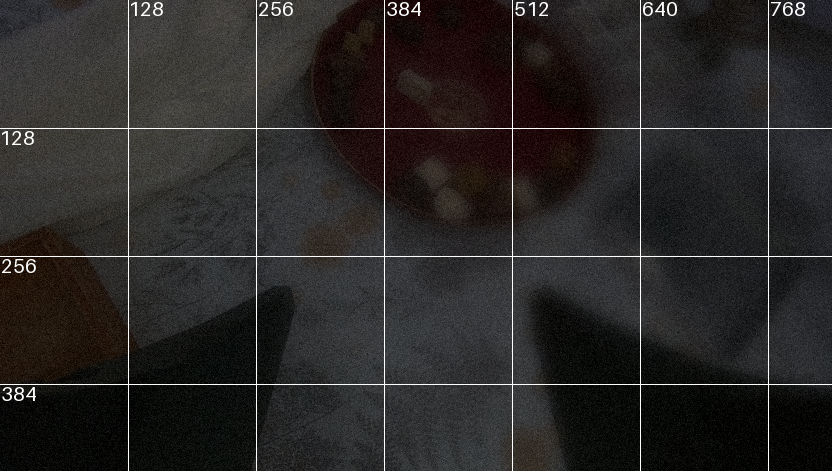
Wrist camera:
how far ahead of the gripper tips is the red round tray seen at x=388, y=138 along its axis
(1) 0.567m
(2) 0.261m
2
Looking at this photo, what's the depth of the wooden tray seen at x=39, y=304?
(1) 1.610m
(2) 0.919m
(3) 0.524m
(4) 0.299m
4
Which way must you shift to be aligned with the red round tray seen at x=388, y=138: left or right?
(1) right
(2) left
2
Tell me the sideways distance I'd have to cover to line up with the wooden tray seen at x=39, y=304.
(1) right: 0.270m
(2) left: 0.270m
2
